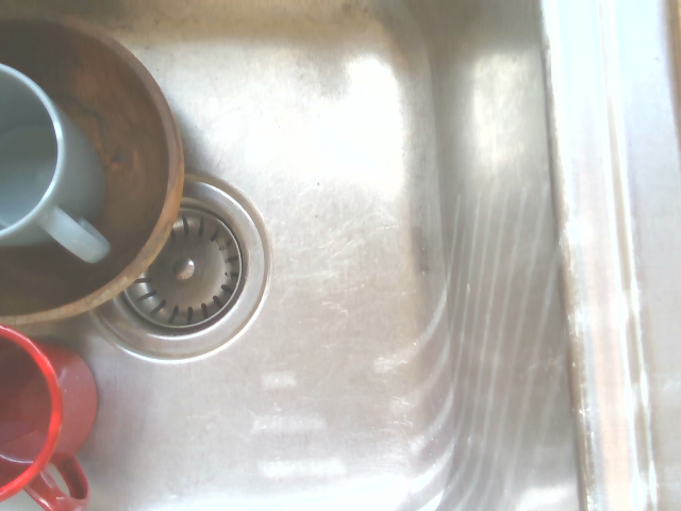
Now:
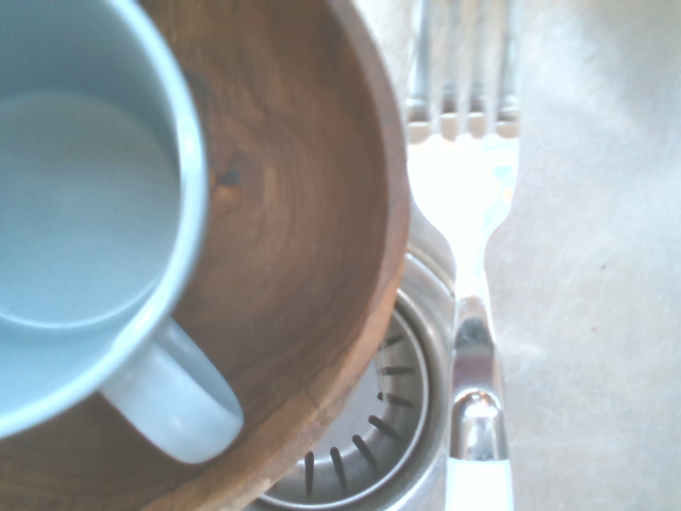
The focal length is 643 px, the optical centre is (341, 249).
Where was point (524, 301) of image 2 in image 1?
[278, 205]
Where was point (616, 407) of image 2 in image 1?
[333, 255]
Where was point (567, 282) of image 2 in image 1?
[300, 193]
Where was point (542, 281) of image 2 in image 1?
[287, 194]
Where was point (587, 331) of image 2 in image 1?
[313, 217]
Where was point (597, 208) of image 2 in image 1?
[312, 154]
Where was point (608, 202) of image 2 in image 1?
[317, 150]
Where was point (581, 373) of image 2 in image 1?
[312, 239]
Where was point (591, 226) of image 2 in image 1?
[309, 163]
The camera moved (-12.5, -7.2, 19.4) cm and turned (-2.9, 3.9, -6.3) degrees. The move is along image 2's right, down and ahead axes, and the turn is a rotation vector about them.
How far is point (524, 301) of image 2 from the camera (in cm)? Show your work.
In image 1: (278, 205)
Lens distortion: small
With the camera's turn undone = (278, 205) rotated by (2.9, -3.9, 6.3) degrees = (240, 162)
Shift in x = 240 - 524 = -284 px
Pixels from centre = 240 - 341 = -101 px
Depth = (focal length × move right - pixels from centre × move ahead) / shift = (643 × (-12.5) - (-101) × 19.4) / (-284) = (-8037.5 - (-1959.4)) / (-284) = -6078.1 / (-284) = 21.4 cm
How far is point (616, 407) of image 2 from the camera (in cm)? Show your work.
In image 1: (333, 255)
Lens distortion: small
With the camera's turn undone = (333, 255) rotated by (2.9, -3.9, 6.3) degrees = (290, 219)
Shift in x = 290 - 616 = -326 px
Pixels from centre = 290 - 341 = -51 px
Depth = (focal length × move right - pixels from centre × move ahead) / shift = (643 × (-12.5) - (-51) × 19.4) / (-326) = (-8037.5 - (-989.4)) / (-326) = -7048.1 / (-326) = 21.6 cm
